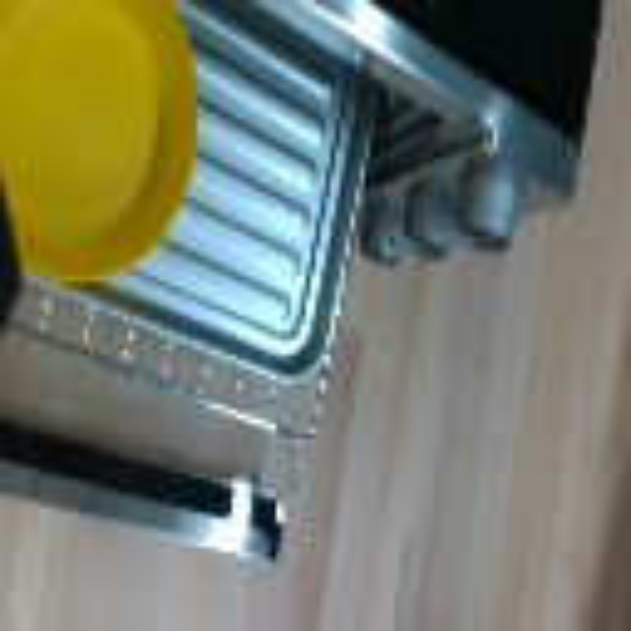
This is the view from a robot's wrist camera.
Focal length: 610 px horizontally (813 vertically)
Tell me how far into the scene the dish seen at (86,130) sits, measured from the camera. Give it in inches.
13.8 in
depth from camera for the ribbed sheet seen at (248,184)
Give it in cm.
38.3 cm
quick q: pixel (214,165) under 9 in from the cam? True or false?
False
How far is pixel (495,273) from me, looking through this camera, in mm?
556 mm
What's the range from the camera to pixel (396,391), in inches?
20.5 in
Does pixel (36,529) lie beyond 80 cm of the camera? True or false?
False
